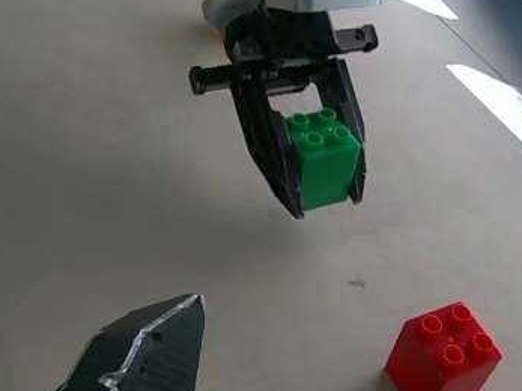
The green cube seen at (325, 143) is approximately 30 mm in width.
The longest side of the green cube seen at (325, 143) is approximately 46 mm.
